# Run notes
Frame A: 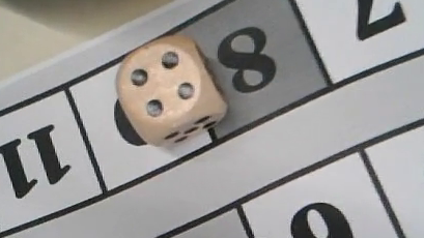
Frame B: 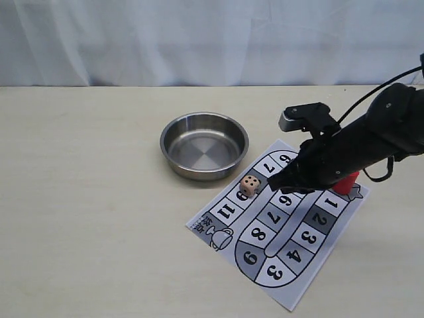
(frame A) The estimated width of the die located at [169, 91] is 3.0 centimeters.
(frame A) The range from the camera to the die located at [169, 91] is 16.2 centimeters.
